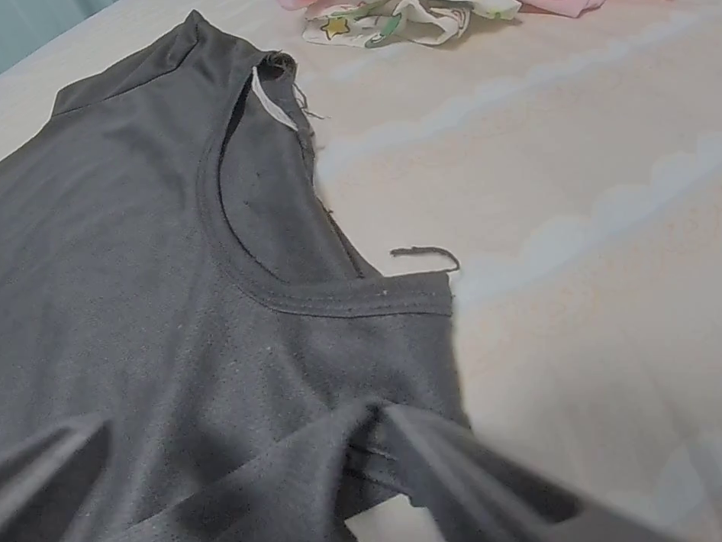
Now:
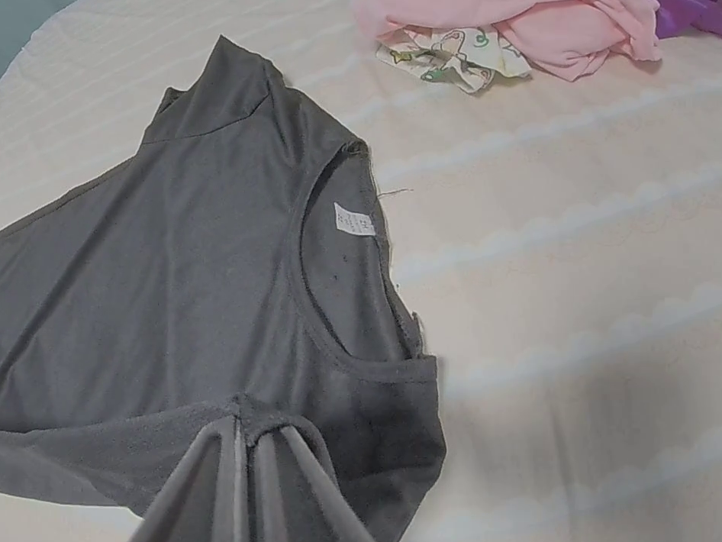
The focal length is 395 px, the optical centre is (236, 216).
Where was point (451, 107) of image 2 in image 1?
[417, 65]
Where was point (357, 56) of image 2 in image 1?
[278, 43]
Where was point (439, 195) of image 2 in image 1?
[426, 180]
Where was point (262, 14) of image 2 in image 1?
hidden
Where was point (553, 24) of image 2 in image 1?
out of view
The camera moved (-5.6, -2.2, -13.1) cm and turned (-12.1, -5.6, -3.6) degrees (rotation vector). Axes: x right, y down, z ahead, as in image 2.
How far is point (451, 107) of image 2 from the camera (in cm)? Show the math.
Same point in image 1: (417, 65)
Lens distortion: too large to triangulate
Depth by eye ~ 29.5 cm
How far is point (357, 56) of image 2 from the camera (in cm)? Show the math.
Same point in image 1: (278, 43)
Lens distortion: too large to triangulate
Depth by eye ~ 38.0 cm
